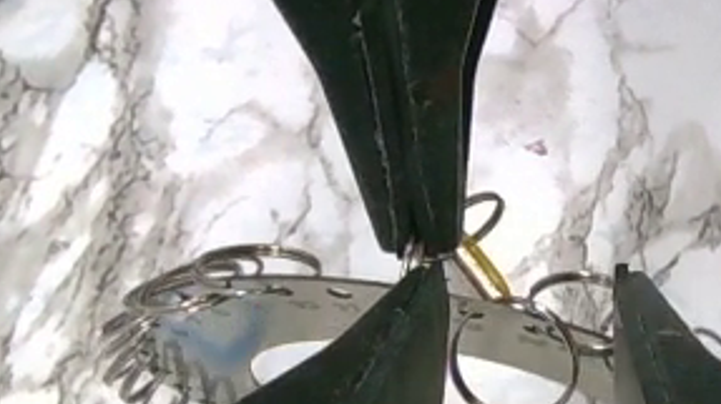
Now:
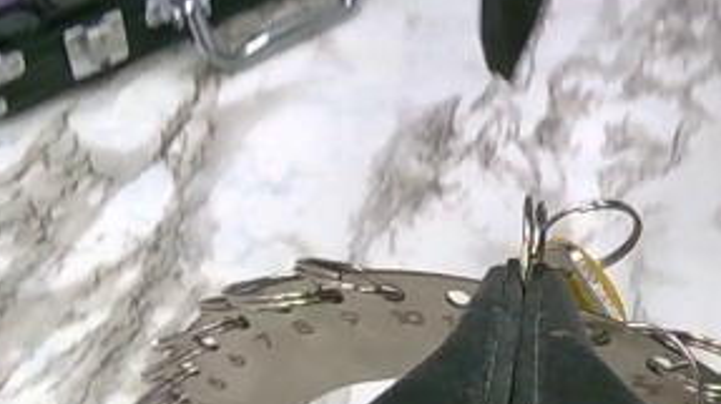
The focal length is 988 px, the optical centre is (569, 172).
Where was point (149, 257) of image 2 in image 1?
[112, 165]
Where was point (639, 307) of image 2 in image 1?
[624, 89]
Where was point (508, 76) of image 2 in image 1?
moved
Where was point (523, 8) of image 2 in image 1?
moved
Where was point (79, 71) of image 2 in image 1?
out of view
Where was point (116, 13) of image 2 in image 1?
out of view
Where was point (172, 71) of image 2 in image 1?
out of view
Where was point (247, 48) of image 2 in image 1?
out of view
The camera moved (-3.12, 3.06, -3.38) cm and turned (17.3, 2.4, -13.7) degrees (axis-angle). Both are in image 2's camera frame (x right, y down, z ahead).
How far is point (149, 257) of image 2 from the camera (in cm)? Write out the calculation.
Match in image 1: (112, 165)
Lens distortion: small
With the camera's turn undone = (112, 165) rotated by (-17.3, -2.4, 13.7) degrees = (26, 350)
Shift in x = 26 - 149 = -123 px
Pixels from centre = 26 - 569 = -543 px
Depth = (focal length × move right - pixels from centre × move ahead) / shift = (988 × (-3.12) - (-543) × (-3.38)) / (-123) = (-3082.56 - 1835.34) / (-123) = -4917.9 / (-123) = 40.0 cm
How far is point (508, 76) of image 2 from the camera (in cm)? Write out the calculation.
Match in image 1: it moved, so can't triangulate
Estimated depth ≈ 18.1 cm
